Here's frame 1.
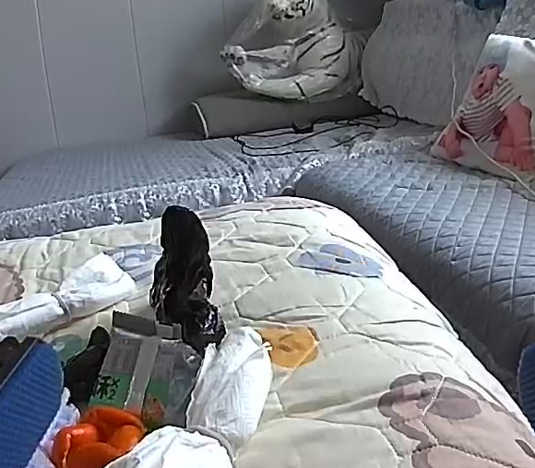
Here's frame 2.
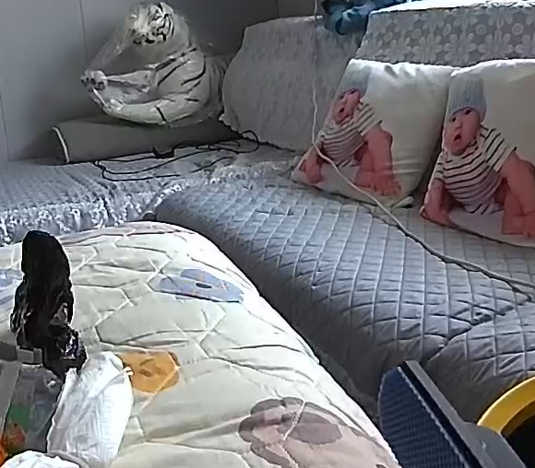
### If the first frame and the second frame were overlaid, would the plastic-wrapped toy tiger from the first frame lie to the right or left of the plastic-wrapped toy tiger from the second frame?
right

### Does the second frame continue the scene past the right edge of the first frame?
yes

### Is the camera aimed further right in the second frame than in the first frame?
yes

